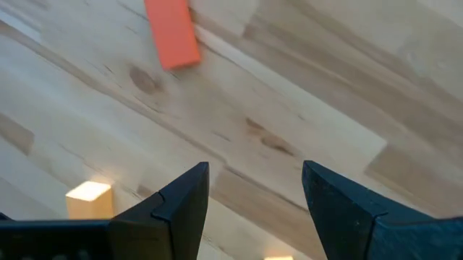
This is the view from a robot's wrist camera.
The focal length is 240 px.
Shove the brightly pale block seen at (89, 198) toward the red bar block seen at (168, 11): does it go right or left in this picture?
Right.
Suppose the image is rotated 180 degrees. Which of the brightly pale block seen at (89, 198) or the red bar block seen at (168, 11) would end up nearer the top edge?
The brightly pale block.
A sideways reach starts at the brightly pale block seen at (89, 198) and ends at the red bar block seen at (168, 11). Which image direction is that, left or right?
Right.
